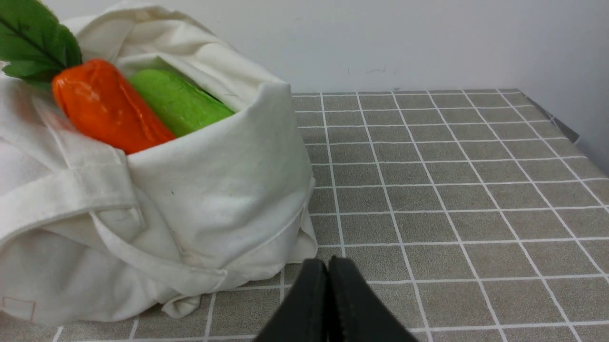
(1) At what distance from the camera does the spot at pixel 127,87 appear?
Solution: 25.7cm
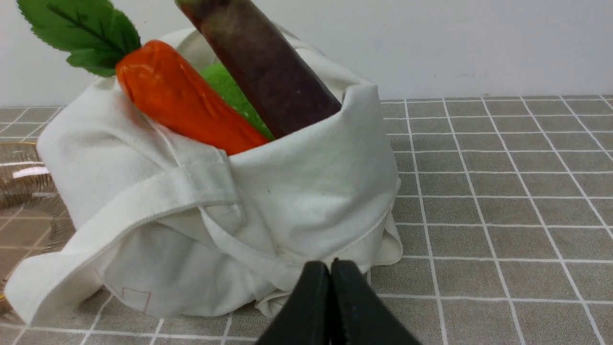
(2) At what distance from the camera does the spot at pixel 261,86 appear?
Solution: 25.2cm
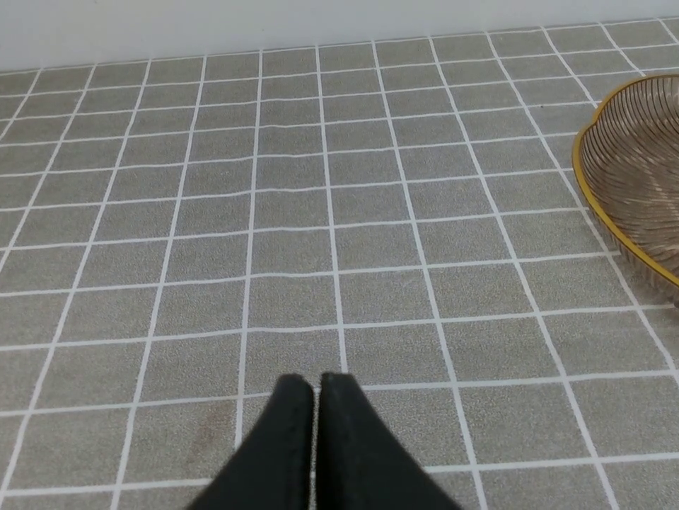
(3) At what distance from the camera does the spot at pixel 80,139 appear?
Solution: 47.3cm
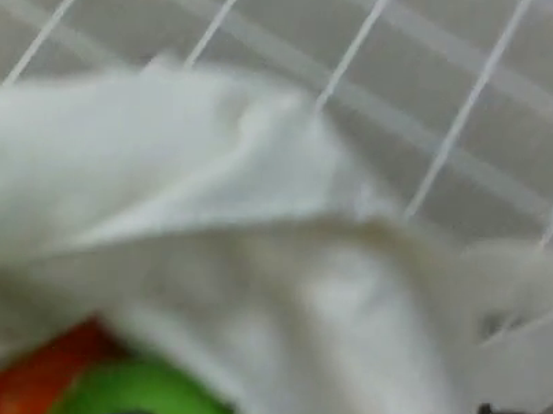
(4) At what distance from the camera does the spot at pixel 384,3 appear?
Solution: 47.7cm
